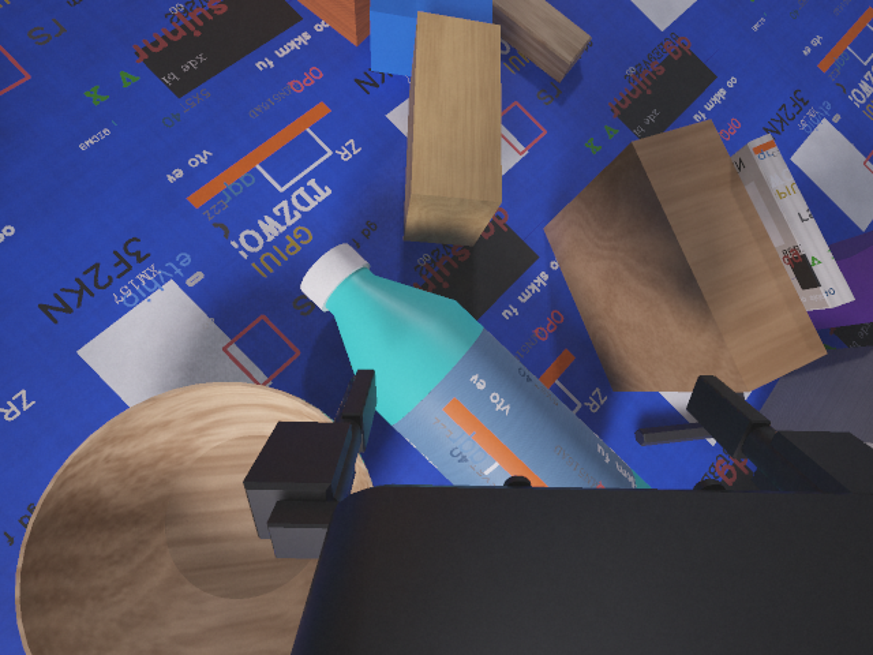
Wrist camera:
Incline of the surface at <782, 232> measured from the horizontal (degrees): 71
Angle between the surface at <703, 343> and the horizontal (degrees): 90
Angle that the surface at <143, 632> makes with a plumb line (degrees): 36
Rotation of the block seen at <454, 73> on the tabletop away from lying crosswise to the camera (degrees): 89
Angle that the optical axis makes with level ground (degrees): 77
